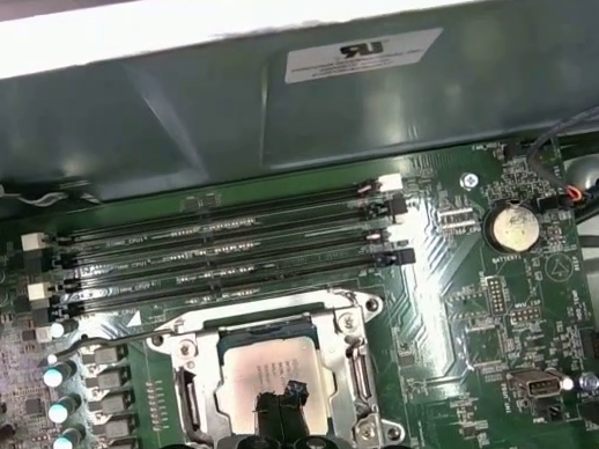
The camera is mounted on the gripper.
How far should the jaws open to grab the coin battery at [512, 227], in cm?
2.4 centimeters
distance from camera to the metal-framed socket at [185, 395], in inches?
7.7 inches
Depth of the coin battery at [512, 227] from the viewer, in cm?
19.8 centimeters
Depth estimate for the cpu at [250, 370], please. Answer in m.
0.193 meters
